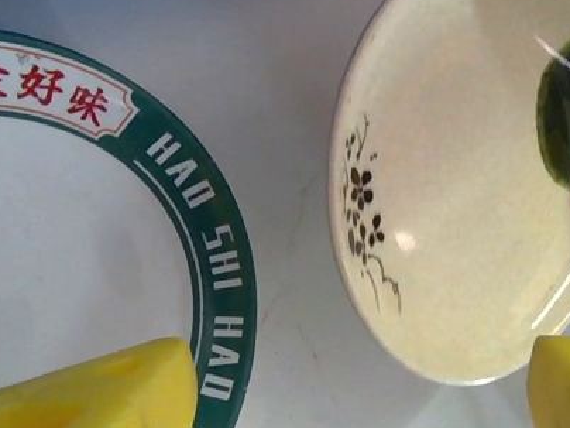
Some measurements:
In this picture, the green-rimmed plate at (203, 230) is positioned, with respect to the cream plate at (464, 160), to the left.
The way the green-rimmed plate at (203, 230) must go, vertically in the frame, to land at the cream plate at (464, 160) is up.
